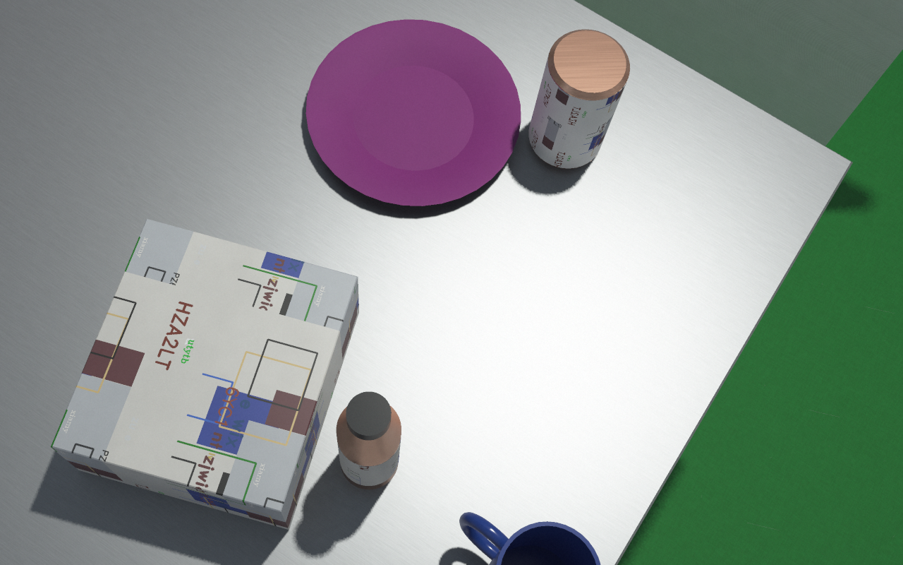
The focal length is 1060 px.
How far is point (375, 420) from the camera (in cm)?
69.8
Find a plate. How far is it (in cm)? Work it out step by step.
Location: (413, 112)
Edge pixels: (306, 112), (520, 112)
Size in the image = 520 - 306 = 214 px
Physical size ≈ 18.8 cm
Depth = focal length * physical size / size in the image = 1060 * 18.8 / 214 = 93.1 cm
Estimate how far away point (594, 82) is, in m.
0.832
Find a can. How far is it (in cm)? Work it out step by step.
Location: (578, 97)
Edge pixels: (540, 84), (613, 113)
Size in the image = sqrt((613 - 540)^2 + (113 - 84)^2) = 79 px
Physical size ≈ 6.3 cm
Depth = focal length * physical size / size in the image = 1060 * 6.3 / 79 = 84.5 cm
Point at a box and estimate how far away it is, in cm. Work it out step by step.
Location: (211, 373)
Edge pixels: (167, 495), (247, 246)
Size in the image = sqrt((247 - 167)^2 + (495 - 246)^2) = 262 px
Physical size ≈ 19.3 cm
Depth = focal length * physical size / size in the image = 1060 * 19.3 / 262 = 78.1 cm
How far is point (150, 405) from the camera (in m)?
0.755
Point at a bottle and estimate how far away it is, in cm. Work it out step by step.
Location: (369, 441)
Edge pixels: (337, 440), (400, 440)
Size in the image = 400 - 337 = 63 px
Physical size ≈ 4.3 cm
Depth = focal length * physical size / size in the image = 1060 * 4.3 / 63 = 72.3 cm
